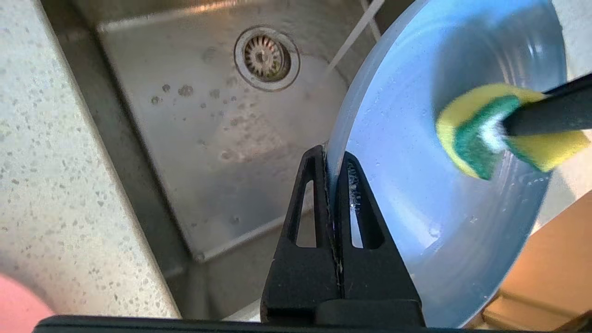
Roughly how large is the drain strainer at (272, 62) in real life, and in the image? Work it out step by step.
Physical size ≈ 11.7 cm
Opposite edges: (235, 44), (297, 74)
Apparent size = √((297 − 235)² + (74 − 44)²) = 69 px
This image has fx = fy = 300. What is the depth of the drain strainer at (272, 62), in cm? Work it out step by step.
Depth = focal length × physical size ÷ apparent size = 300 × 11.7 ÷ 69 = 50.9 cm
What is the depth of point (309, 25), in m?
0.564
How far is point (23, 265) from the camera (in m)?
0.212
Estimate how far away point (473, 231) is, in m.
0.221
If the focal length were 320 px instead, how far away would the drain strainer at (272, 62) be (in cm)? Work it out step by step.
Depth = focal length × physical size ÷ apparent size = 320 × 11.7 ÷ 69 = 54.3 cm
